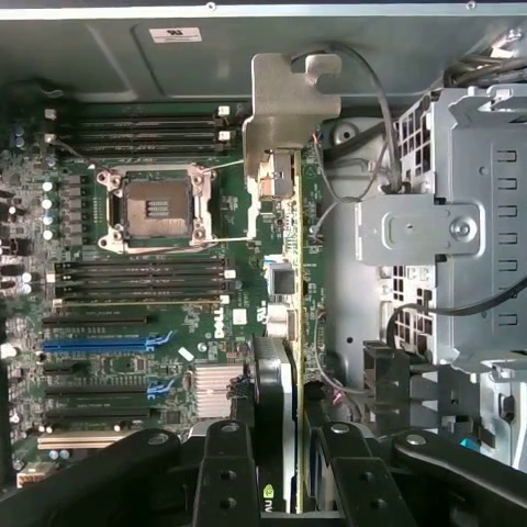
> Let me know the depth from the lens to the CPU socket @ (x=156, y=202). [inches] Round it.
15 in
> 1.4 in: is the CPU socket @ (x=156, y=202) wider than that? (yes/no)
Yes
